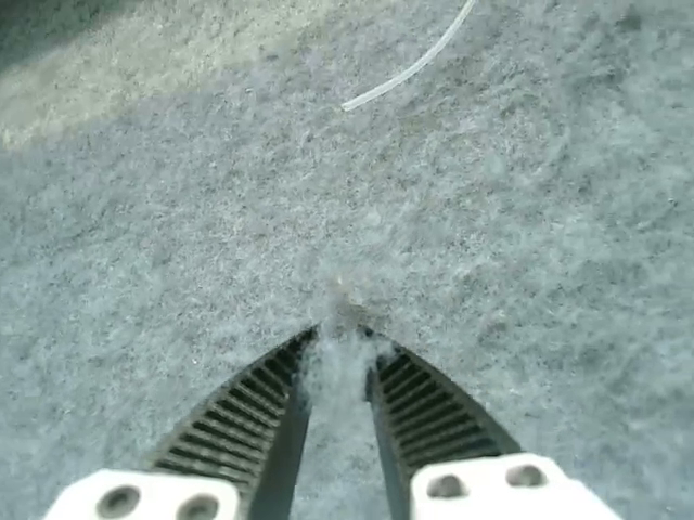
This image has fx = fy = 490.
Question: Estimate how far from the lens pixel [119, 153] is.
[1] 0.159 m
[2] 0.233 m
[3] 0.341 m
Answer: 2

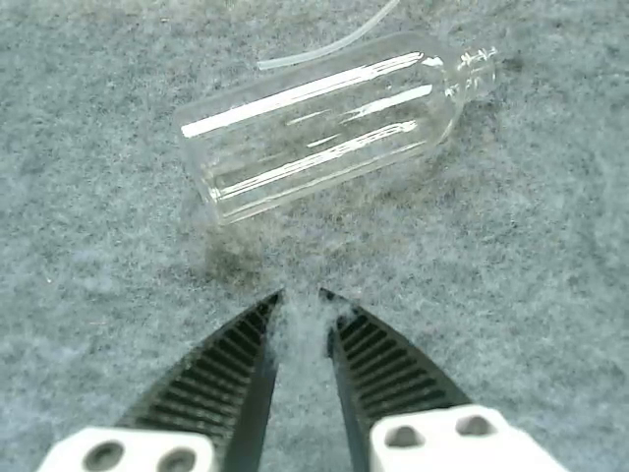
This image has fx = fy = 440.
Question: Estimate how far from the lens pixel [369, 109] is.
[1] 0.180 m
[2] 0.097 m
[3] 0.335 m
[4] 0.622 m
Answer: 1

